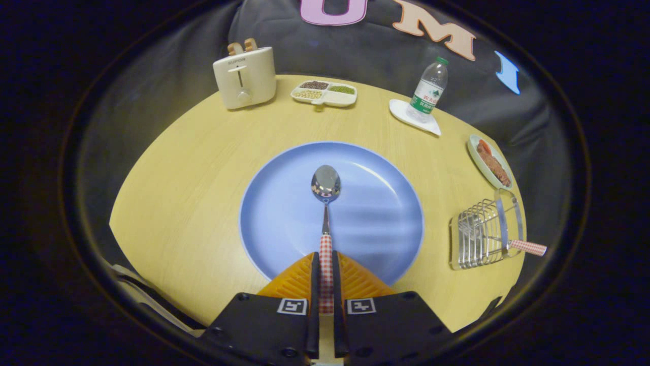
Question: Depth reading at the spot at (356, 201)?
Answer: 0.203 meters from the camera.

Question: Work out how far the divided dish seen at (324, 93) is from the spot at (416, 134). Don't guess: give "N/A" if it isn't shown.
Answer: I get 0.241 meters.

Question: What's the camera's distance to the toaster? Don't guess: give "N/A" if it isn't shown.
Answer: 0.227 meters from the camera.

Question: Tell me the distance between the camera and the blue plate. Don't guess: give "N/A" if it isn't shown.
Answer: 0.191 meters from the camera.

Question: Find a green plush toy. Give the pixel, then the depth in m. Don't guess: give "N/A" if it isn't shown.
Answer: N/A

